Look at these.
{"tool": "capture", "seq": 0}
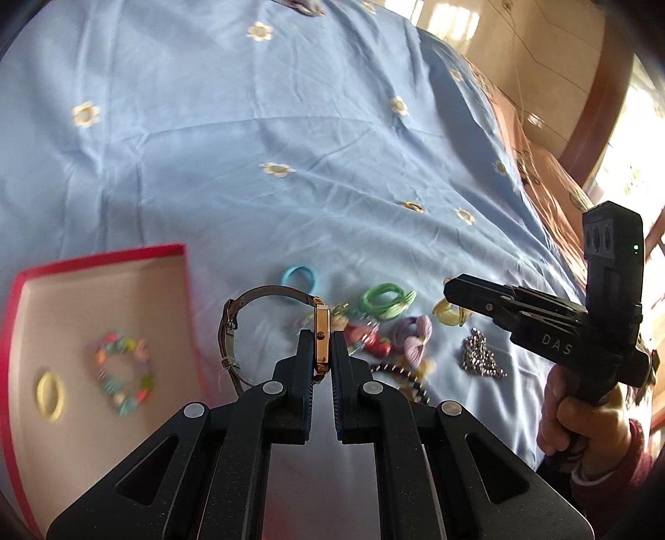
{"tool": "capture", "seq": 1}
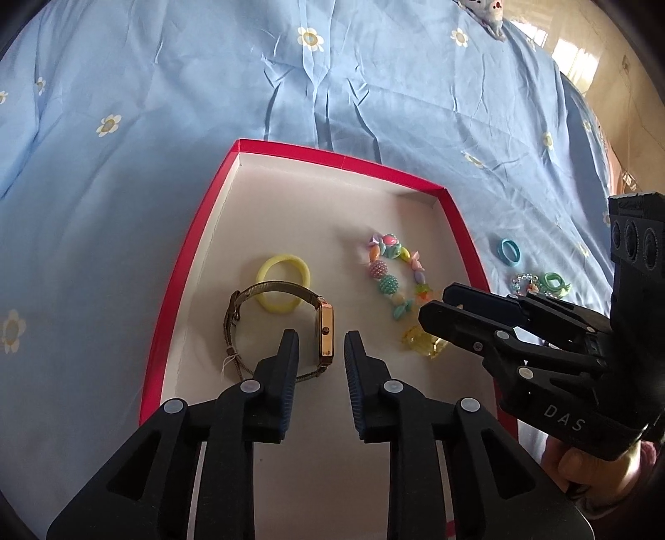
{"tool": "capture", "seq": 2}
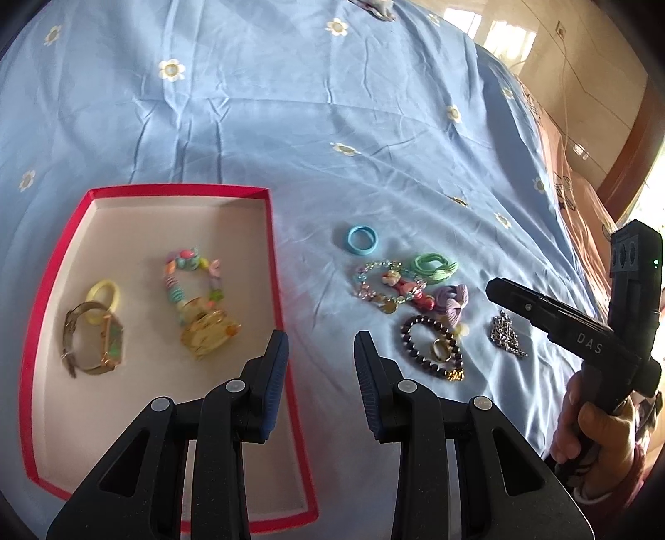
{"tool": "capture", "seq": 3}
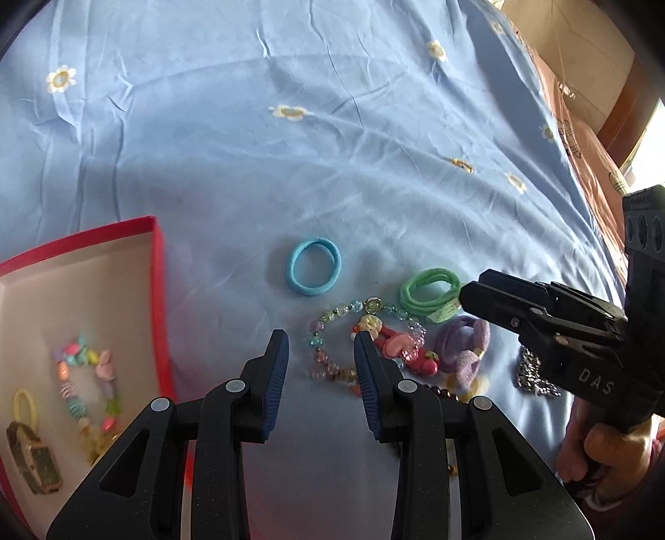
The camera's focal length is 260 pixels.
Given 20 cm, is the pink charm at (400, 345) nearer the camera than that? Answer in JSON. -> {"result": true}
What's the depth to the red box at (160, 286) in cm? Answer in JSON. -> {"result_cm": 13}
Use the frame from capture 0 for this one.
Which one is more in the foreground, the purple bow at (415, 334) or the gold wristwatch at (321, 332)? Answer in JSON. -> {"result": "gold wristwatch"}
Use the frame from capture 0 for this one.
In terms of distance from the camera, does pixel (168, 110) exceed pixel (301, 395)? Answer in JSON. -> {"result": true}
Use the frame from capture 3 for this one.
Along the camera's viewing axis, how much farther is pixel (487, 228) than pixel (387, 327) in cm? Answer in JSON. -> {"result_cm": 5}
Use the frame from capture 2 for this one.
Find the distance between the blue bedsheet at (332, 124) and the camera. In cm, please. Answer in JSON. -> {"result_cm": 40}
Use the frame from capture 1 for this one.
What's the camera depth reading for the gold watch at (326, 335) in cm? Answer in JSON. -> {"result_cm": 13}
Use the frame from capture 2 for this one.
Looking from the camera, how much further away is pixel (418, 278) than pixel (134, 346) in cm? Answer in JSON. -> {"result_cm": 10}
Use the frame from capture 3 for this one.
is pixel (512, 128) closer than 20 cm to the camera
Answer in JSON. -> {"result": false}
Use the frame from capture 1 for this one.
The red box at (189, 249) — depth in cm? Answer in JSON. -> {"result_cm": 13}
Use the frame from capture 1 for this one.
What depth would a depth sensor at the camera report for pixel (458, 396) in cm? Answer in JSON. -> {"result_cm": 14}
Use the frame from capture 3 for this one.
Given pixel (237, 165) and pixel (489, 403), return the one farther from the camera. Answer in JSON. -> {"result": "pixel (237, 165)"}
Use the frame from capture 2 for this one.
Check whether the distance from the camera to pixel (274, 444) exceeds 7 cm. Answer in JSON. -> {"result": true}
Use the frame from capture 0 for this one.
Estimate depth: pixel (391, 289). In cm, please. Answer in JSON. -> {"result_cm": 24}
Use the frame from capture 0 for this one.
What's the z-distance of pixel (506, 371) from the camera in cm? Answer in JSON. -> {"result_cm": 21}
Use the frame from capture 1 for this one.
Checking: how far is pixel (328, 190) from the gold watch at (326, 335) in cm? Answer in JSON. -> {"result_cm": 14}
